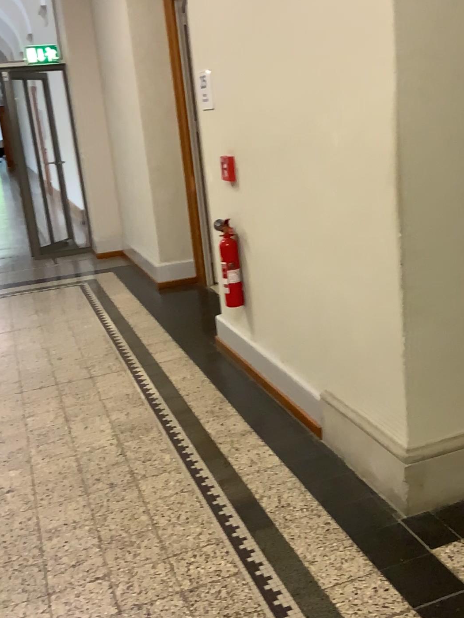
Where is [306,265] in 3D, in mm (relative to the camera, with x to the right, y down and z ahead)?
(331, -196, 3135)

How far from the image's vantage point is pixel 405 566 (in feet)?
7.53

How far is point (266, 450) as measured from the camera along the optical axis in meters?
3.18

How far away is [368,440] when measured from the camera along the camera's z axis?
278cm

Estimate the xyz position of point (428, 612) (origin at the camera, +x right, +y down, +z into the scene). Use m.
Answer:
(0.58, 0.90, 2.08)

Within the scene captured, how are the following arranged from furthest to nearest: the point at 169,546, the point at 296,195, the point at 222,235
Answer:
the point at 222,235 > the point at 296,195 > the point at 169,546

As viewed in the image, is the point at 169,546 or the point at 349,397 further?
the point at 349,397

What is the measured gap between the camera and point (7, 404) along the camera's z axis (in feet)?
13.3

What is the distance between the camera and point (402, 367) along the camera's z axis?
8.12 feet

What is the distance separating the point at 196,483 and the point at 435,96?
5.86ft

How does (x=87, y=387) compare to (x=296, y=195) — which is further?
(x=87, y=387)

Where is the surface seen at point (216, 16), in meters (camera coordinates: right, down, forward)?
(-0.08, -1.56, 3.72)

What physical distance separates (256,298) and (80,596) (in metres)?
1.89

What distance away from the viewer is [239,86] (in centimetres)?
353

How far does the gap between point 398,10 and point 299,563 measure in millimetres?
1823

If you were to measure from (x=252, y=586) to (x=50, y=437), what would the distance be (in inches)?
63.9

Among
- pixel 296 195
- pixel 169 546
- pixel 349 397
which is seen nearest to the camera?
pixel 169 546

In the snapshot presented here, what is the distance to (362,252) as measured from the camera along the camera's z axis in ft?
8.47

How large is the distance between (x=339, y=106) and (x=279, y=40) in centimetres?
60

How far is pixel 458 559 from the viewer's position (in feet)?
7.53

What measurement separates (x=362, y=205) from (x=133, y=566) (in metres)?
1.50

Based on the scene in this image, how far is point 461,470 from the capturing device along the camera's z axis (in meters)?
2.63
